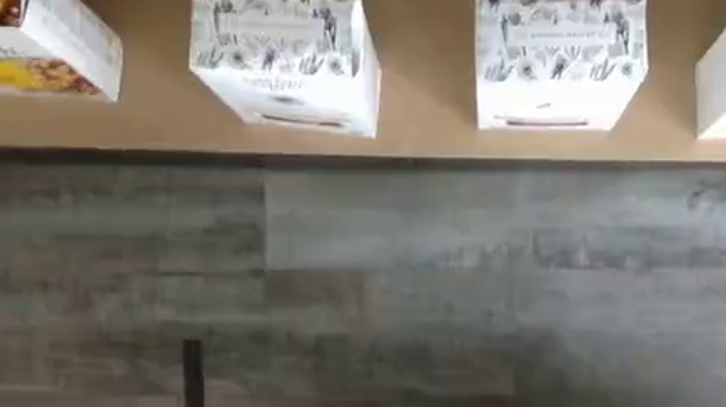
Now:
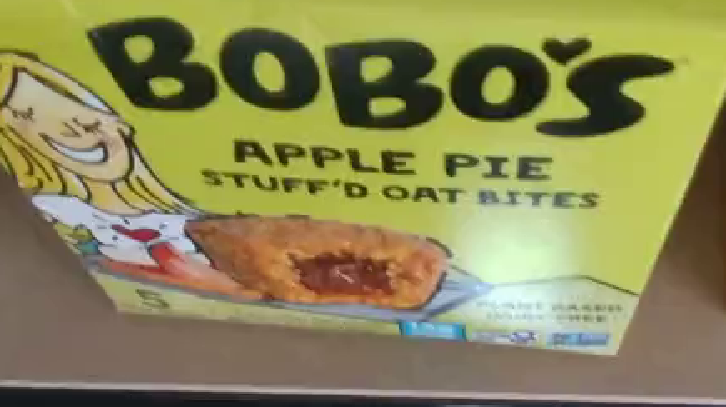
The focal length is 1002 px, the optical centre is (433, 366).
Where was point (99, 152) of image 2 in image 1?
out of view
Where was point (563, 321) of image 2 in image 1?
out of view
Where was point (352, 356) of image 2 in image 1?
out of view
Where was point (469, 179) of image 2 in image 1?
out of view
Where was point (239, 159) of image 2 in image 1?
out of view
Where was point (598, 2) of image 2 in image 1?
out of view
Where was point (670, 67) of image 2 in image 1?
out of view
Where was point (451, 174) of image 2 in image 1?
out of view
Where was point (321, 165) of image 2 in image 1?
out of view
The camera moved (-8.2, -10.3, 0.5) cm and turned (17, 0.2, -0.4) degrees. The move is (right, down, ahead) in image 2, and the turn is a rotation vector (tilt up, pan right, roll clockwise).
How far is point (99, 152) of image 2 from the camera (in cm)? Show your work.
Same point in image 1: out of view, so can't triangulate
Depth ≈ 21.6 cm
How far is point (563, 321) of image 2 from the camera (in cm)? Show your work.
Same point in image 1: out of view, so can't triangulate
Depth ≈ 27.7 cm
